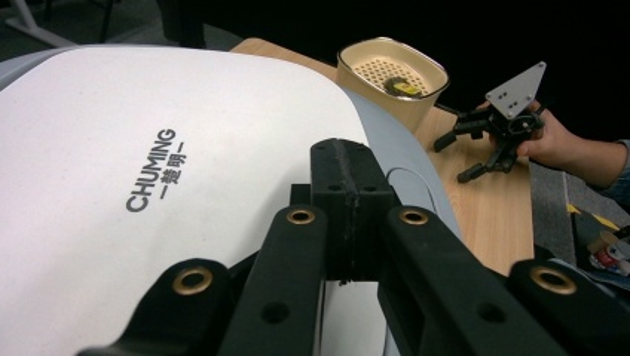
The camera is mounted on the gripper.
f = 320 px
pixel x=491, y=186 depth (m): 0.514
pixel x=150, y=89 range from camera (m): 0.137
pixel x=431, y=135 depth value (m): 0.573
pixel x=375, y=147 depth value (m): 0.141
pixel x=262, y=27 camera depth (m): 1.190
closer to camera (pixel x=335, y=36 vs pixel x=130, y=76): pixel x=130, y=76
